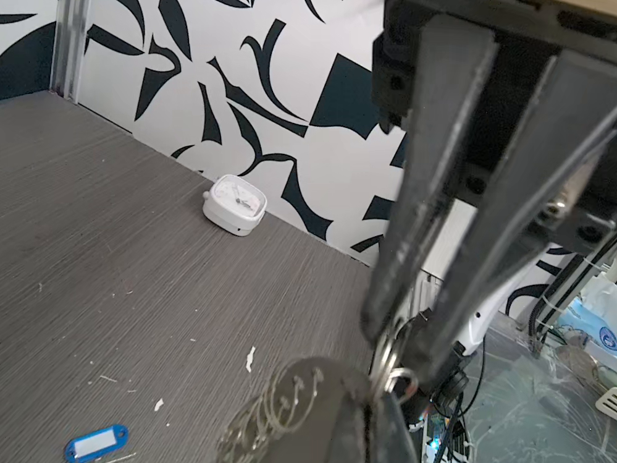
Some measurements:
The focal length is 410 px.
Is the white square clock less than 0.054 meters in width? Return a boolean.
false
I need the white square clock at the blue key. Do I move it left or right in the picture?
left
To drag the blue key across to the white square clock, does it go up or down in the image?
up
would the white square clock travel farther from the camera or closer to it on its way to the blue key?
closer
